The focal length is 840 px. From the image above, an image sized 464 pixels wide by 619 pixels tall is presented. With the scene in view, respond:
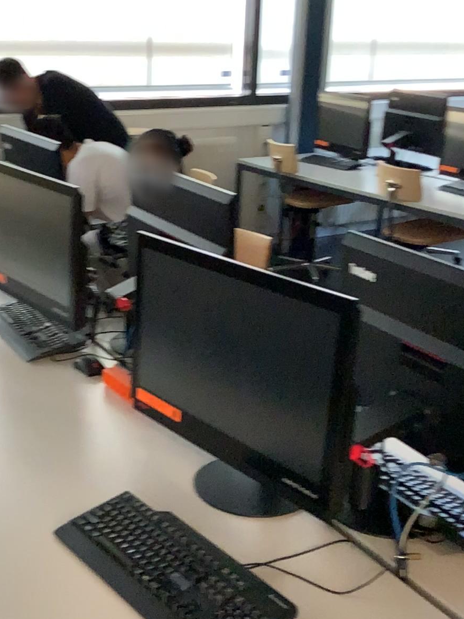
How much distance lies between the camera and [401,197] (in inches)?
188

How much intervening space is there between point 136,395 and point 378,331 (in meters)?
0.66

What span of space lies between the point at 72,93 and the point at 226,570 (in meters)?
3.65

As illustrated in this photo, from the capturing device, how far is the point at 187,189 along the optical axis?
2.36m

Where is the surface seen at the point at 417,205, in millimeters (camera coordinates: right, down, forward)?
(995, -559, 4641)

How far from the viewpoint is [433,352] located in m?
1.55

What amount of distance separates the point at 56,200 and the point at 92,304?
302 mm

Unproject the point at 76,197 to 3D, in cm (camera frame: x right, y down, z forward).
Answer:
(-42, -30, 226)

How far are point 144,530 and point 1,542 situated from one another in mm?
255

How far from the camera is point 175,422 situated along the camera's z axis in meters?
1.88

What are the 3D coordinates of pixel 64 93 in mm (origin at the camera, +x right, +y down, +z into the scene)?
(-893, -1148, 4516)

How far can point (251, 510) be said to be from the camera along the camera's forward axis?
1.60 metres

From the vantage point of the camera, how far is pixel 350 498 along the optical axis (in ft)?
5.09

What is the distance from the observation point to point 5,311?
8.56ft

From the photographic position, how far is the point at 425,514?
1559 mm

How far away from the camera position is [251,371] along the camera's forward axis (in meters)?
1.52

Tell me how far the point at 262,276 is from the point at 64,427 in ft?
2.23

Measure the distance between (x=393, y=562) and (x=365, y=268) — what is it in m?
0.58
